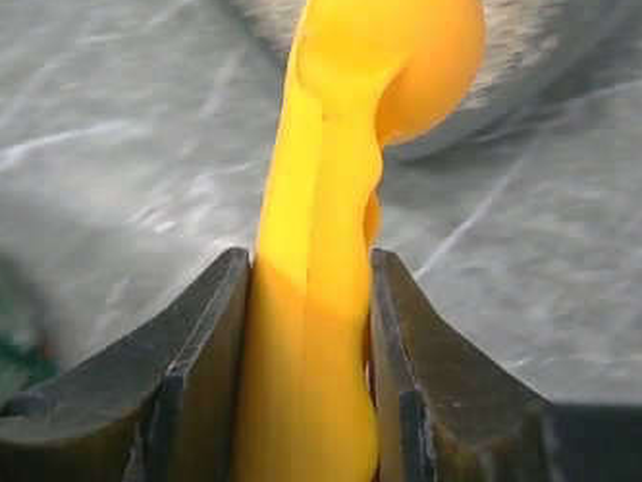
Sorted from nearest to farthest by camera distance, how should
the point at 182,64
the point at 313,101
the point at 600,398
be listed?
1. the point at 313,101
2. the point at 600,398
3. the point at 182,64

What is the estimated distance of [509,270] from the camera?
47.6 centimetres

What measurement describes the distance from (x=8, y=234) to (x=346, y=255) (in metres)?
0.436

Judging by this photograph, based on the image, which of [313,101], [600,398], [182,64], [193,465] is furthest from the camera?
[182,64]

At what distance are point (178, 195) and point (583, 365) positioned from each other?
10.95 inches

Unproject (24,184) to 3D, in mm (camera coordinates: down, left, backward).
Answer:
(-40, 204, -522)

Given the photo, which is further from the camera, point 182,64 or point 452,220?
point 182,64

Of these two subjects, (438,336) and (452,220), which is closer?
(438,336)

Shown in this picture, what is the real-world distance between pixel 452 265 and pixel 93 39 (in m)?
0.301

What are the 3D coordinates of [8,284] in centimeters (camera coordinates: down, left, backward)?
(2.8, 20.6, -50.7)

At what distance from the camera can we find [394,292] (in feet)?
0.385

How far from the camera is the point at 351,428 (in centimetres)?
11.7

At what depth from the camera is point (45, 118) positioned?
0.531m

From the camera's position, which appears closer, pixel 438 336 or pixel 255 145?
pixel 438 336

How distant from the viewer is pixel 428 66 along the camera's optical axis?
17.5 cm

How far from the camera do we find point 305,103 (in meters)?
0.159

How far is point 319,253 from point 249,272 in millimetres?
13

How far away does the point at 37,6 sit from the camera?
552mm

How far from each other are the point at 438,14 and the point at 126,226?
14.56 inches

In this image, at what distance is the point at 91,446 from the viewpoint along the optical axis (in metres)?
0.056

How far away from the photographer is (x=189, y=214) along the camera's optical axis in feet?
1.658

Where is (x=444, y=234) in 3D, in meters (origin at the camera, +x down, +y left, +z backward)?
(-0.005, -0.079, -0.485)

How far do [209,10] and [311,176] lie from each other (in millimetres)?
428
